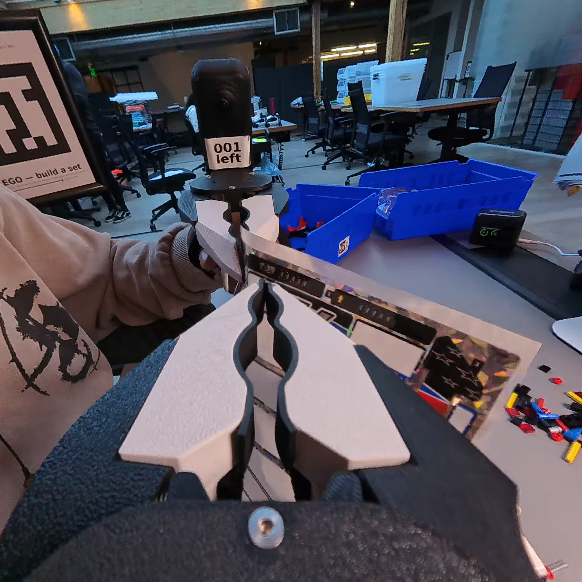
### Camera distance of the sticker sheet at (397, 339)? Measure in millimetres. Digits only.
147

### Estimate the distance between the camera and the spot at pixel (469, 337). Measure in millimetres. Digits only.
133

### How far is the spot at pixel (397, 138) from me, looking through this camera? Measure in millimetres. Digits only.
3467

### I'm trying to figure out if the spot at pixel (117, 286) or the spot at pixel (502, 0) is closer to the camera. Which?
spot at pixel (117, 286)

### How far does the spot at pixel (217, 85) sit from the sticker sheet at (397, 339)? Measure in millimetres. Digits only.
225

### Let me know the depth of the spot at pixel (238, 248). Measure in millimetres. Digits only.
189

